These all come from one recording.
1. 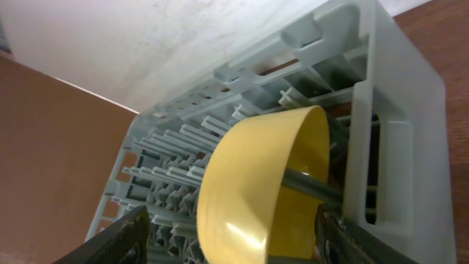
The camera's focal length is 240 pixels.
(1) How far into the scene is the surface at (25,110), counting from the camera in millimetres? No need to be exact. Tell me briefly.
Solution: Depth: 571 millimetres.
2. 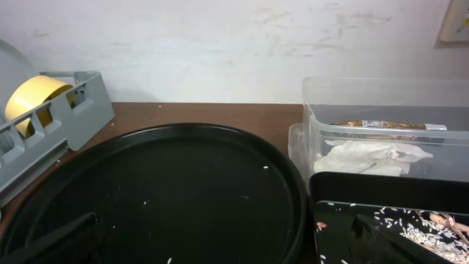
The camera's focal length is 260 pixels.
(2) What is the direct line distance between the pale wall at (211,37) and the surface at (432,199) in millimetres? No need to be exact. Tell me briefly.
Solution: Straight line: 475 millimetres.
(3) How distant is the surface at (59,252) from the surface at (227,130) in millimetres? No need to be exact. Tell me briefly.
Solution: Roughly 405 millimetres in a straight line.
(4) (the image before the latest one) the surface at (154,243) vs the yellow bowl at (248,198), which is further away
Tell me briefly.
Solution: The surface at (154,243) is further.
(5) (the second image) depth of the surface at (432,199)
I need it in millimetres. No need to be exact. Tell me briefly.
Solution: 312 millimetres or so.
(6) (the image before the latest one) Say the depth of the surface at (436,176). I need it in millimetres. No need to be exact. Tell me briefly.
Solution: Maybe 141 millimetres.
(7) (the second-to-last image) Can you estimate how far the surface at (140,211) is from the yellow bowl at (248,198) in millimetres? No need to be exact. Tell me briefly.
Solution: They're about 49 millimetres apart.
